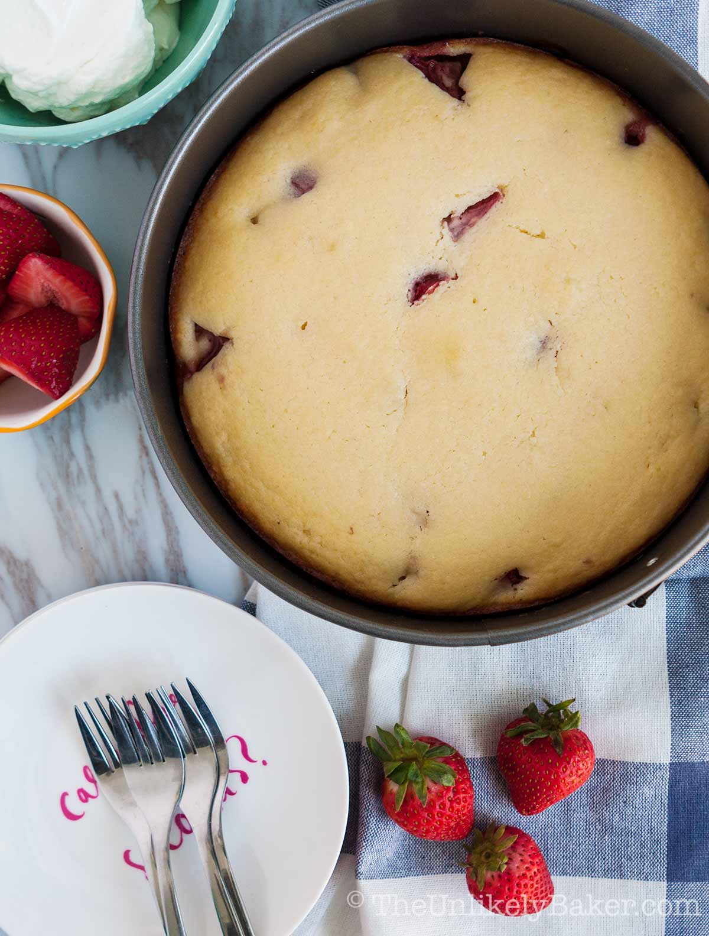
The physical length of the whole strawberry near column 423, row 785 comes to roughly 5.4cm.
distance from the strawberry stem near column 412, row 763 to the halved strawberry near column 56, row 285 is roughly 22.5cm
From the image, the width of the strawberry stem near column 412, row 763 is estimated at 2.7cm.
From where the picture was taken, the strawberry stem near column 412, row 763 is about 49.1cm away.
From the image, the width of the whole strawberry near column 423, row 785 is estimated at 3.6cm.
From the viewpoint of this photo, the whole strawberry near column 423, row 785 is 48.5cm away.
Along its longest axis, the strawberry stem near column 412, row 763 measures 3.8cm.
